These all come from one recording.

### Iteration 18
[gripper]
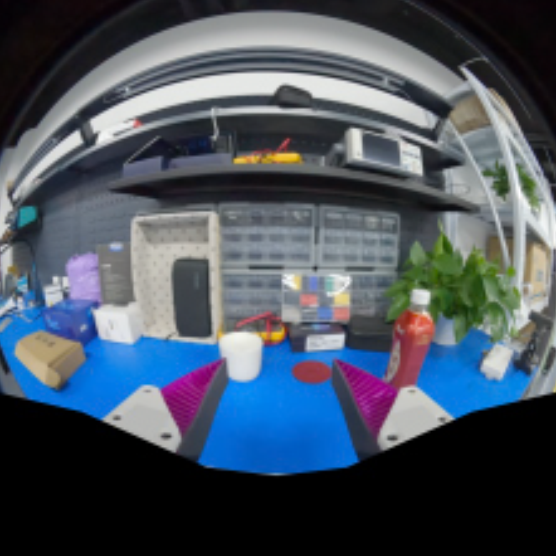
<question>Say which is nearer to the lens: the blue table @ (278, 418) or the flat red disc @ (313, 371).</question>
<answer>the blue table</answer>
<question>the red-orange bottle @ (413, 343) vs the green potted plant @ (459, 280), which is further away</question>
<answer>the green potted plant</answer>
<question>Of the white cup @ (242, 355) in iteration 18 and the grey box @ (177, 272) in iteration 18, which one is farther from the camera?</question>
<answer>the grey box</answer>

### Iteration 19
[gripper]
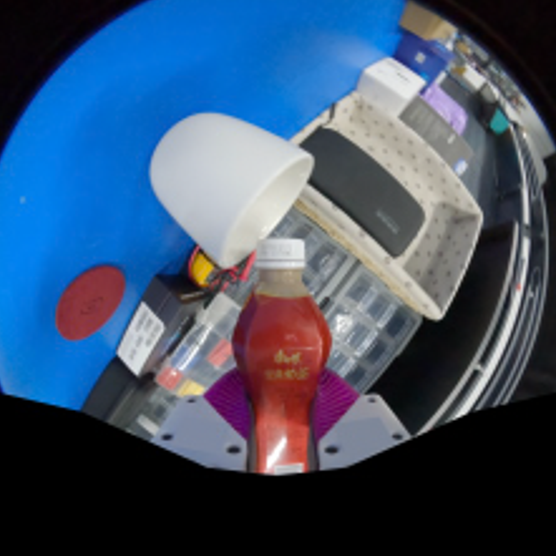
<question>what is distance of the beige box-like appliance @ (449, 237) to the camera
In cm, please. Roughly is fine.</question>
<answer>34 cm</answer>

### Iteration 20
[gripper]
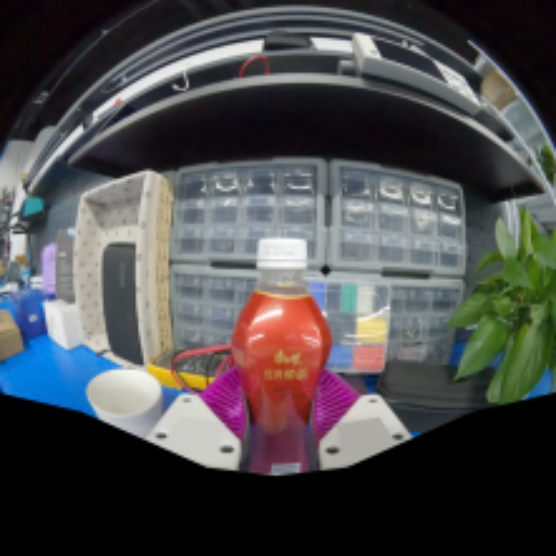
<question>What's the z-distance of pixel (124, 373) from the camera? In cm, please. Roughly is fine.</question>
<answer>18 cm</answer>
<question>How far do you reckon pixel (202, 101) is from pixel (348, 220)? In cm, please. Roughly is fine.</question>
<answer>29 cm</answer>
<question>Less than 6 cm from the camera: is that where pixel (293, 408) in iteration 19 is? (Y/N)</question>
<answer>N</answer>
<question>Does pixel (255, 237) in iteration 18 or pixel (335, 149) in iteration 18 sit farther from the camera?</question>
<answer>pixel (255, 237) in iteration 18</answer>

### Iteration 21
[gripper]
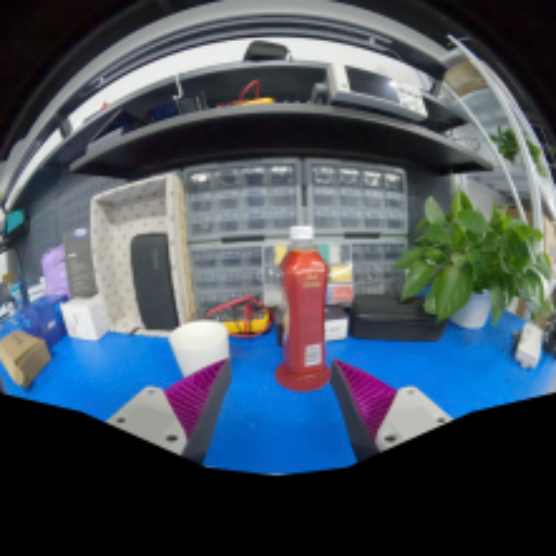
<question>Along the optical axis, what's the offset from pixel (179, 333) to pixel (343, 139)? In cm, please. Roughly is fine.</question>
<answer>14 cm</answer>
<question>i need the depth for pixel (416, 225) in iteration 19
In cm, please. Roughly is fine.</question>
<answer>27 cm</answer>
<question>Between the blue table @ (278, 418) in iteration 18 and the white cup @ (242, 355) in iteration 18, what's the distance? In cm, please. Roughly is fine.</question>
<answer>13 cm</answer>
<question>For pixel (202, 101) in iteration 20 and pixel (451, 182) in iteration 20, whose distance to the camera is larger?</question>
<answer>pixel (451, 182) in iteration 20</answer>
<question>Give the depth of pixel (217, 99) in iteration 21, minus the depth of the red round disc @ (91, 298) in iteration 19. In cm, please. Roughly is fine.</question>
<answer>36 cm</answer>
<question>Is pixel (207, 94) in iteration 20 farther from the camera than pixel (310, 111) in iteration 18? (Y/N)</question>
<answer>N</answer>
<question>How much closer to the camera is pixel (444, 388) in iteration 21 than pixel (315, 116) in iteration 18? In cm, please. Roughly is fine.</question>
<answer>29 cm</answer>
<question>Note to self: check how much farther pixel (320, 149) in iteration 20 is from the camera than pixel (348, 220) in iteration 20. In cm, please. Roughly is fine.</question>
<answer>7 cm</answer>
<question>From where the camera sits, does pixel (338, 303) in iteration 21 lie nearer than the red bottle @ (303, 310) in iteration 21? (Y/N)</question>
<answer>N</answer>
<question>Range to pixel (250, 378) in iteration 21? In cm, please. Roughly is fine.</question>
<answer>32 cm</answer>
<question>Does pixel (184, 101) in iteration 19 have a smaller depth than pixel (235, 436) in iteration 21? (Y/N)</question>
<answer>Y</answer>
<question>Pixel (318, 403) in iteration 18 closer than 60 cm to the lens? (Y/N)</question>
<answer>Y</answer>
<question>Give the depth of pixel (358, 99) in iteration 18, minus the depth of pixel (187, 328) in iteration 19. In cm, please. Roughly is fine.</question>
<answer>33 cm</answer>
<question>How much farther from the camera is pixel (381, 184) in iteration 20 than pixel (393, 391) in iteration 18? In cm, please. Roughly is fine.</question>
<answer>22 cm</answer>
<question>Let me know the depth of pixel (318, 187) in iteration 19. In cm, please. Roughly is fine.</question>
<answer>28 cm</answer>
